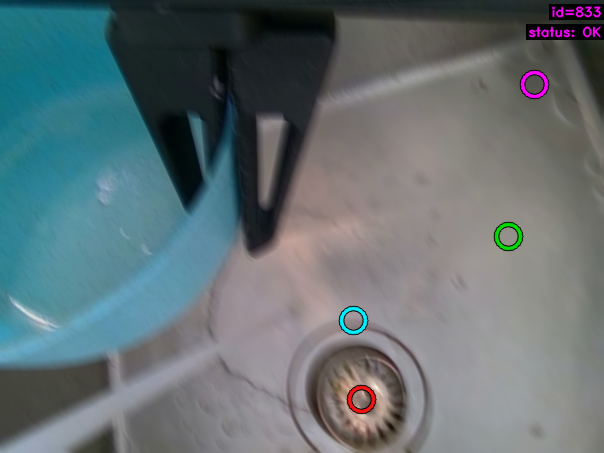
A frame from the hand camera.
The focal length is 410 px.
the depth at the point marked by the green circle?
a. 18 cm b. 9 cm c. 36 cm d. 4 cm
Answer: c
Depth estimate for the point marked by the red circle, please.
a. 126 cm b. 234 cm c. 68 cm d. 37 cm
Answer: d
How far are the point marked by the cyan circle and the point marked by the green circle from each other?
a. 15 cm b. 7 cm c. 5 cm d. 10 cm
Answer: a
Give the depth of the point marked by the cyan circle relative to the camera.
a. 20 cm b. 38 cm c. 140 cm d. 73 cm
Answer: b
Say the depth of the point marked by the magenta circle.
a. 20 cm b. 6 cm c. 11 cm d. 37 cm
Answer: d
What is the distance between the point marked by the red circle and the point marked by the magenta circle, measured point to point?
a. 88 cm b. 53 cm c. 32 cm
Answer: c
